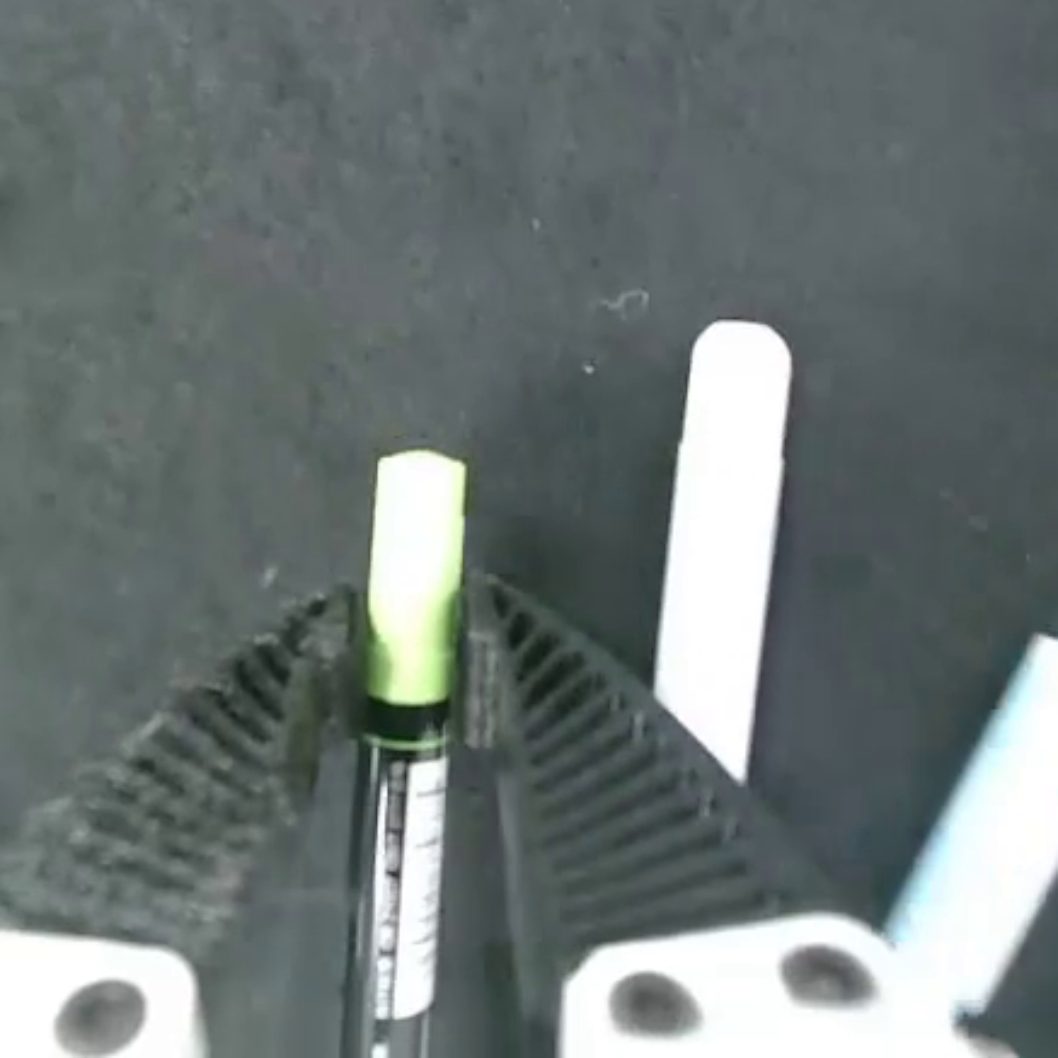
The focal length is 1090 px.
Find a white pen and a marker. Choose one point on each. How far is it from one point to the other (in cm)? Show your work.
White pen: at (722, 526), depth: about 13.9 cm
Marker: at (417, 553), depth: about 12.4 cm
Offset in the image plane: about 3.8 cm
Depth offset = 13.9 - 12.4 = 1.5 cm
Distance = sqrt(offset in the image plane^2 + depth offset^2) = sqrt(3.8^2 + 1.5^2) = 4.1 cm
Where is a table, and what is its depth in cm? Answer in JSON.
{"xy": [73, 187], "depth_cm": 13.6}
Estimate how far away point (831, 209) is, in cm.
13.8
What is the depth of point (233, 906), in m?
0.08
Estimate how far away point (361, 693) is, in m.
0.13
